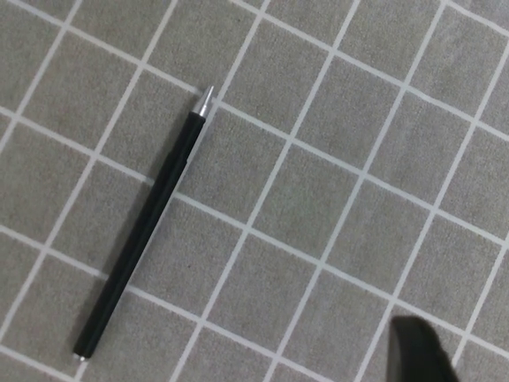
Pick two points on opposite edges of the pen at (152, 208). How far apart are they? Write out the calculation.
True size: about 14.3 cm
Edges: (78, 358), (213, 86)
Size in pixels = sqrt((213 - 78)^2 + (358 - 86)^2) = 304 px
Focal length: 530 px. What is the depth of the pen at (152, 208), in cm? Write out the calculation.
Distance = focal length * true size / size in pixels = 530 * 14.3 / 304 = 24.9 cm
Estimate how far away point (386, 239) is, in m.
0.26
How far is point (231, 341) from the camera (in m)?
0.25
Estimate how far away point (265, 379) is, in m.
0.25
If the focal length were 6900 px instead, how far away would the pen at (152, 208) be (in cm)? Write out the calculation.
Distance = focal length * true size / size in pixels = 6900 * 14.3 / 304 = 324.6 cm
